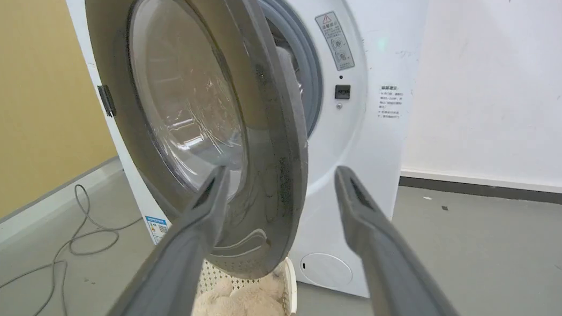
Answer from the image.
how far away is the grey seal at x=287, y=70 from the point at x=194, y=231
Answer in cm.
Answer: It comes to 14.4 cm.
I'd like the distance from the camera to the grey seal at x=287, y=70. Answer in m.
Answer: Roughly 0.190 m from the viewpoint.
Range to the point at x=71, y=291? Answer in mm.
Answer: The point at x=71, y=291 sits about 671 mm away.
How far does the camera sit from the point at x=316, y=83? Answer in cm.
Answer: Looks like 41.0 cm.
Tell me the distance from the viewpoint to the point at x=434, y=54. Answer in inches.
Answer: I'd estimate 30.1 in.
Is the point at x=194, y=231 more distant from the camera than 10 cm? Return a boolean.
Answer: False
